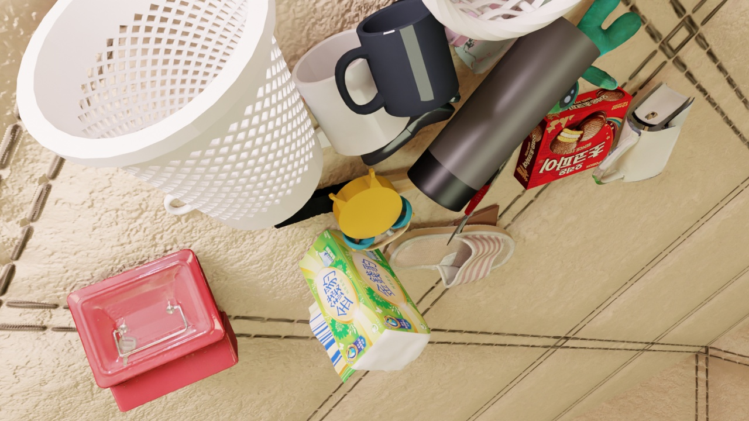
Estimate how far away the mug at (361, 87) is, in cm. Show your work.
Edges: (317, 44), (381, 148)
Actual size across the view: about 12.4 cm
Size in pixels = sqrt((381 - 317)^2 + (148 - 44)^2) = 122 px
Focal length: about 540 px
Depth = focal length * actual size / size in pixels = 540 * 12.4 / 122 = 54.9 cm
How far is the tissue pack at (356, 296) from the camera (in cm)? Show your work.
Edges: (318, 235), (400, 369)
Actual size across the view: about 22.0 cm
Size in pixels = sqrt((400 - 318)^2 + (369 - 235)^2) = 157 px
Depth = focal length * actual size / size in pixels = 540 * 22.0 / 157 = 75.7 cm
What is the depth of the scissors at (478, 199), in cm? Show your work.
Edges: (504, 161), (448, 244)
Actual size across the view: about 14.1 cm
Size in pixels = sqrt((504 - 448)^2 + (244 - 161)^2) = 100 px
Depth = focal length * actual size / size in pixels = 540 * 14.1 / 100 = 76.1 cm
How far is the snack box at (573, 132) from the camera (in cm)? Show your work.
Edges: (513, 175), (632, 98)
Actual size across the view: about 21.7 cm
Size in pixels = sqrt((632 - 513)^2 + (175 - 98)^2) = 142 px
Depth = focal length * actual size / size in pixels = 540 * 21.7 / 142 = 82.5 cm
